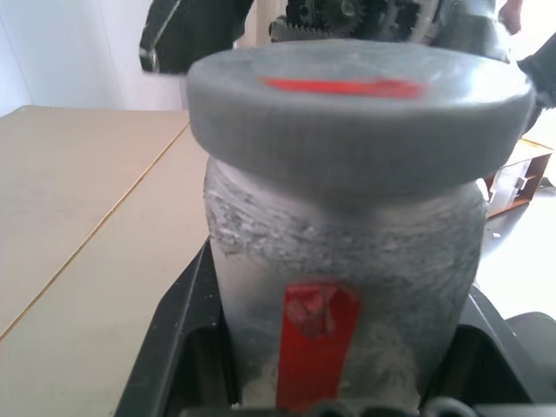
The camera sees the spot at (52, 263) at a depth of 0.326m.
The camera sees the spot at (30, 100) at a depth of 0.798m.
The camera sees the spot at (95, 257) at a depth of 0.334m.
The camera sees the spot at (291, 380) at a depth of 0.058m.
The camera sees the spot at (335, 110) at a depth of 0.049m.
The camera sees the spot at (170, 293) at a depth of 0.066m.
